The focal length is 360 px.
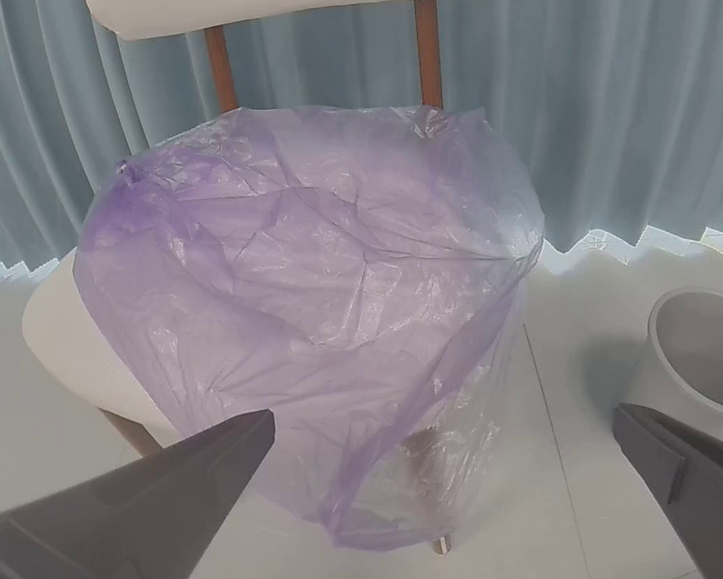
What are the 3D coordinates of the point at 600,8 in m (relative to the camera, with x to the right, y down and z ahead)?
(0.390, -0.473, 0.414)

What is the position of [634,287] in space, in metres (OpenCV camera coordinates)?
(0.647, 0.014, 0.721)

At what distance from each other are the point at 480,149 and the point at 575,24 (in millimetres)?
483

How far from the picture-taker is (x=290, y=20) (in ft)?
1.705

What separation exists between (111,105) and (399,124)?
2.390ft

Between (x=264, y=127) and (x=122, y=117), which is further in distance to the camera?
(x=122, y=117)

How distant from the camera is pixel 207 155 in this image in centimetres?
34.5

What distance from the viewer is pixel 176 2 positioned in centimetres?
33.2

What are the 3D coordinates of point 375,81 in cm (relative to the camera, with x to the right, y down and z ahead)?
(1.4, -37.5, 59.8)

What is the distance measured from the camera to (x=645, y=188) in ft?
2.135

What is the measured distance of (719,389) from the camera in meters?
0.404

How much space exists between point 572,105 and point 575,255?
0.410 m

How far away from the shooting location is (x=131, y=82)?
632 mm

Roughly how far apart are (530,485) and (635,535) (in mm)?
180

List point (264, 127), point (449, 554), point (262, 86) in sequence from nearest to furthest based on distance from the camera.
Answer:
point (264, 127) < point (449, 554) < point (262, 86)

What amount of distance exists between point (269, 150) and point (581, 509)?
62.4 cm

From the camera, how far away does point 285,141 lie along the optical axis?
1.083ft

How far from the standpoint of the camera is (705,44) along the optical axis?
442mm

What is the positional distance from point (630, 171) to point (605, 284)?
280 mm

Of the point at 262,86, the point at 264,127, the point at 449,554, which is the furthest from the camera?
the point at 262,86

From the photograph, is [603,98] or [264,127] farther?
[603,98]

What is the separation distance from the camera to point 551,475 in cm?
49.3
